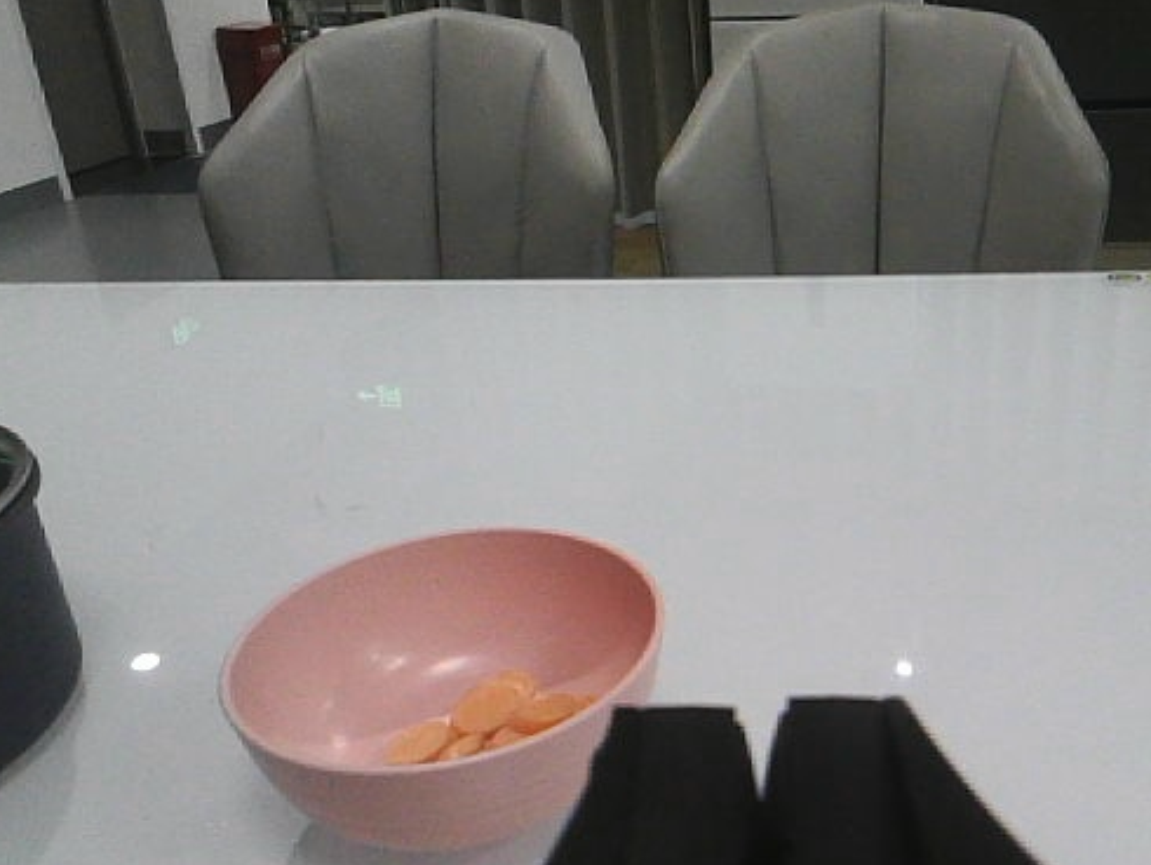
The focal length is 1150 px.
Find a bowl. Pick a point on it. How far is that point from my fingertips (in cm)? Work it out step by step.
Where the fingertips would meet: pixel (763, 789), depth ≈ 11.7 cm
Bowl: pixel (367, 652), depth ≈ 40.8 cm
Ahead = object depth − fingertip depth = 40.8 − 11.7 = 29.1 cm
Right of the fingertips ≈ -13.2 cm
Down from the fingertips ≈ 3.1 cm
Total distance = √(ahead² + right² + down²) = √(29.1² + (-13.2)² + 3.1²) = 32.1 cm
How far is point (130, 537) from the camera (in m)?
0.562
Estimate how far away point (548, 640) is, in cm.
42.5
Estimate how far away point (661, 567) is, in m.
0.511
